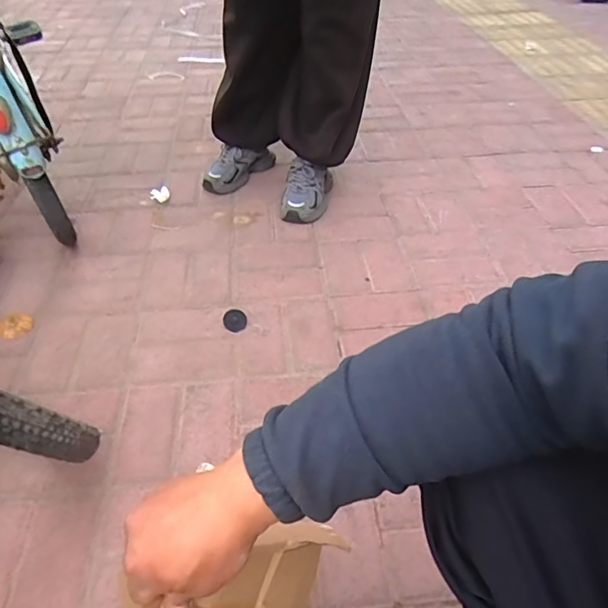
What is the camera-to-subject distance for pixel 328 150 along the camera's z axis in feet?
4.023

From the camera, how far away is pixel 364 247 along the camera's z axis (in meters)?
1.198

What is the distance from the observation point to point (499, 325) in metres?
0.322

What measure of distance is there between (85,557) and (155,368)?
1.115ft

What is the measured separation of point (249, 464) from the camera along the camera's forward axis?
357 mm

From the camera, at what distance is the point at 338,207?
131.1cm

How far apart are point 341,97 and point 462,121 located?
68.9 cm

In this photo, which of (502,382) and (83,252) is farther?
(83,252)

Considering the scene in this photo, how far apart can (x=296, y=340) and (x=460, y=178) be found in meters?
0.749

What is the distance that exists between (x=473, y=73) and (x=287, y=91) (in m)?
1.064

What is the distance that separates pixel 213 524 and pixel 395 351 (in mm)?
174

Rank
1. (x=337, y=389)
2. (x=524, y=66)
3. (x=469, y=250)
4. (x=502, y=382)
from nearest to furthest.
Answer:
(x=502, y=382), (x=337, y=389), (x=469, y=250), (x=524, y=66)

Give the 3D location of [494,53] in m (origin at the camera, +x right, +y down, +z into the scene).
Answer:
(0.780, -1.023, 2.062)

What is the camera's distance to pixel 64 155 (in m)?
1.497

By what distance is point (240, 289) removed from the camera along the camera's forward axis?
42.56 inches

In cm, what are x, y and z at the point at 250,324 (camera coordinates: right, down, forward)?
(-10.8, 4.1, 101.1)

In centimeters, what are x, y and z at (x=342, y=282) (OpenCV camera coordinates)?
(8.5, -4.7, 110.0)

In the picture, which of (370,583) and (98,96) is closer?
(370,583)

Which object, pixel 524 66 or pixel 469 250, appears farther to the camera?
pixel 524 66

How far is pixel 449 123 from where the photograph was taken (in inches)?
65.83

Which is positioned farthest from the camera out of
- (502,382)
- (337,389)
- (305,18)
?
(305,18)

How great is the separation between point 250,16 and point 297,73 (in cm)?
15.1

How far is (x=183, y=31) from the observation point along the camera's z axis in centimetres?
227.5
